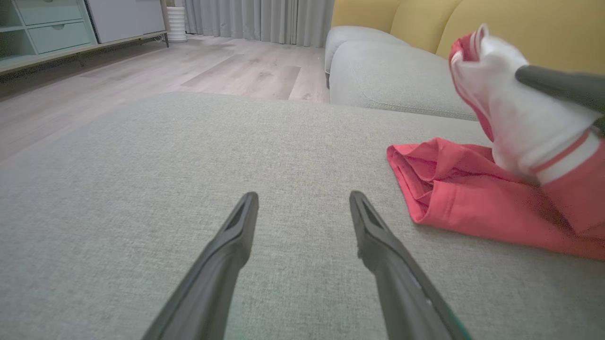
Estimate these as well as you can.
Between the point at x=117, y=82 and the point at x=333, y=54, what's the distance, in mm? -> 1405 millimeters.
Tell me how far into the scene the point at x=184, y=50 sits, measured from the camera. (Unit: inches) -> 93.4 inches.
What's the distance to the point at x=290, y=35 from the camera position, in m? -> 3.191 meters.
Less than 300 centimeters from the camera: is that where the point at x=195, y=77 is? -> Yes.
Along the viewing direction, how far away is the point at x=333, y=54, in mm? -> 1479 millimeters.
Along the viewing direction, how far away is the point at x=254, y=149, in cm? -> 24.5 centimeters.
